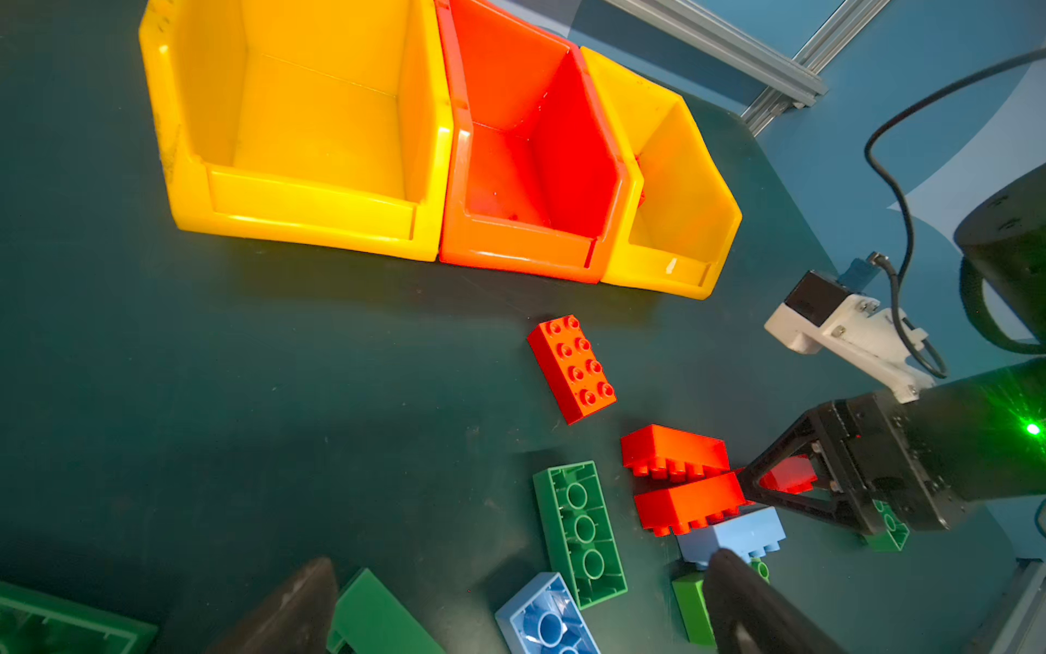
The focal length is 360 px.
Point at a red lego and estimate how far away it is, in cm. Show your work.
Pixel: (579, 385)
Edge pixels: (548, 321), (593, 412)
Span in pixels = sqrt((593 - 548)^2 + (412 - 321)^2) = 102 px
Physical span ≈ 6.1 cm
Distance = focal length * physical span / span in pixels = 360 * 6.1 / 102 = 21.5 cm
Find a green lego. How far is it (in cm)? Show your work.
Pixel: (575, 521)
Edge pixels: (546, 543), (610, 526)
Span in pixels = sqrt((610 - 546)^2 + (543 - 526)^2) = 66 px
Physical span ≈ 3.7 cm
Distance = focal length * physical span / span in pixels = 360 * 3.7 / 66 = 20.2 cm
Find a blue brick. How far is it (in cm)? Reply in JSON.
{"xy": [749, 534], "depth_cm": 22.8}
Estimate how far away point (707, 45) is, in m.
0.49
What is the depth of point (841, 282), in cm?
23.0
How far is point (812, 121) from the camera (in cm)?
61.1
